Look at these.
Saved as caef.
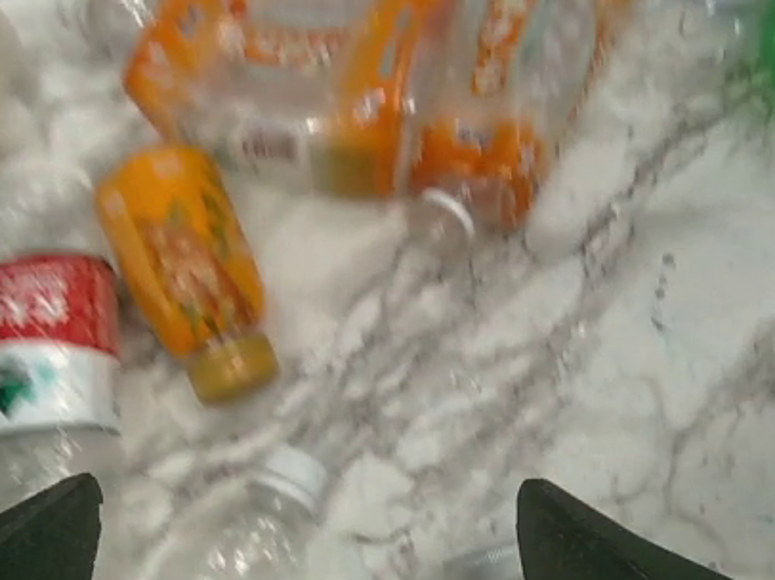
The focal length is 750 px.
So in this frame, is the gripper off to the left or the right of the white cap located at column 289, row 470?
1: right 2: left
1
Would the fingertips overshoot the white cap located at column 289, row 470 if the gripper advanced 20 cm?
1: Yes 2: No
1
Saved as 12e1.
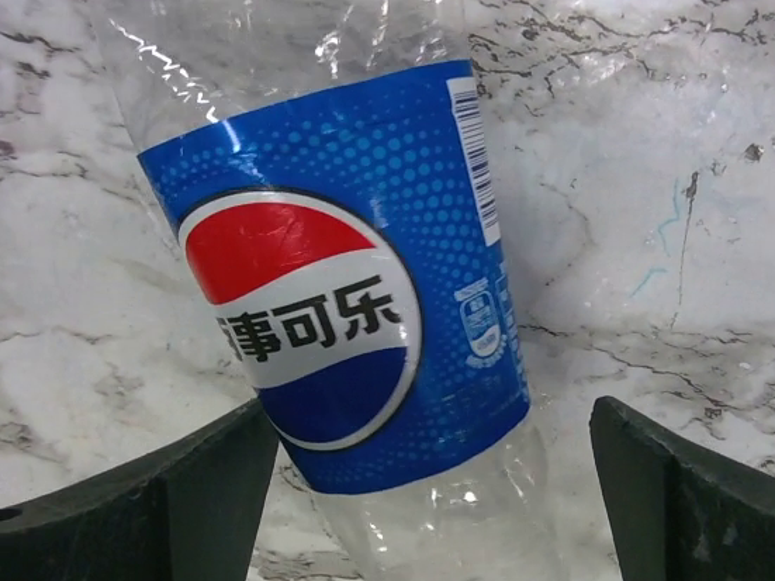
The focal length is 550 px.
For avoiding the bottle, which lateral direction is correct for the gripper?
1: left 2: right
2
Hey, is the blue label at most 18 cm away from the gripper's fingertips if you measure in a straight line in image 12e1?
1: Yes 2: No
1
